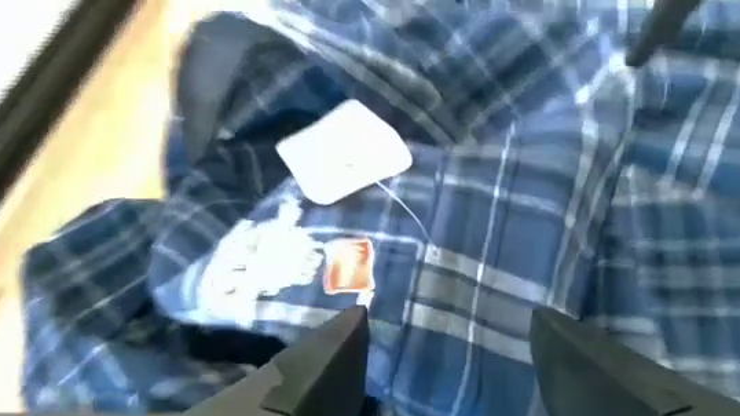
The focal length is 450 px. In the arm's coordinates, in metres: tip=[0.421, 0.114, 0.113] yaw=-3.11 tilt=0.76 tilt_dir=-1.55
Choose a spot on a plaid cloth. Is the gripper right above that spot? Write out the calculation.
Plaid cloth: at (626, 194)
Spot straight below the gripper: (452, 340)
Offset right in the image ~ 0.109 m
Offset up in the image ~ 0.103 m
Image right, in the arm's axes = (cos(yaw), sin(yaw)) = (cos(-3.11), sin(-3.11)) = (-1.000, -0.032)
Image up, in the arm's axes = (-sin(yaw), cos(yaw)) = (0.032, -1.000)
Move = offset right * image right + offset up * image up = 0.109 * (-1.000, -0.032) + 0.103 * (0.032, -1.000) = (-0.106, -0.106) m
Target = tip + move = (0.421, 0.114) + (-0.106, -0.106) = (0.315, 0.008) m
Length of the move = sqrt((-0.106)**2 + (-0.106)**2) = 0.150 m
Lined up (within 0.02 m)? 0.150 >= 0.02, so no
